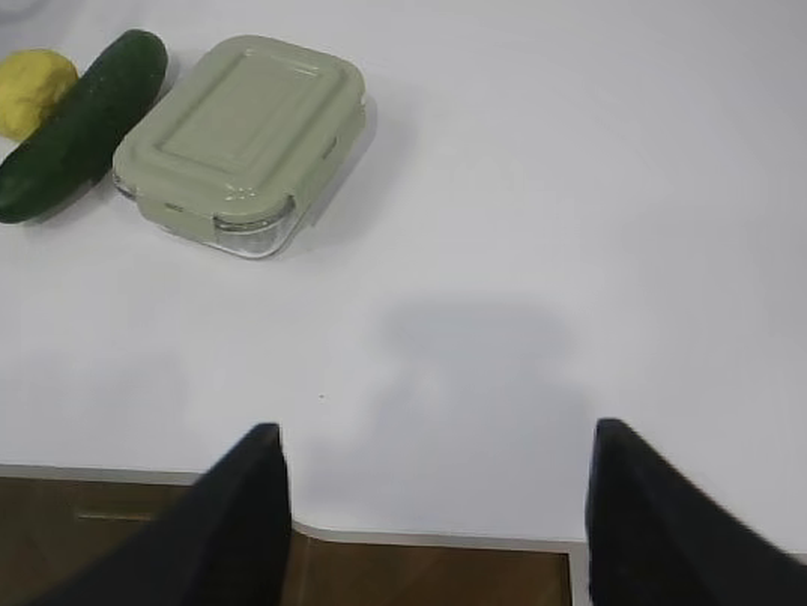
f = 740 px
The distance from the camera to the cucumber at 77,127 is 43.6 cm.
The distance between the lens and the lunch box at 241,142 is 39.9 cm.
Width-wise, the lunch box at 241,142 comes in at 13.9 cm.
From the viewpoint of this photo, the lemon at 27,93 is 45.1 cm away.
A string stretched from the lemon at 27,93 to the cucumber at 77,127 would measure 4.7 cm.
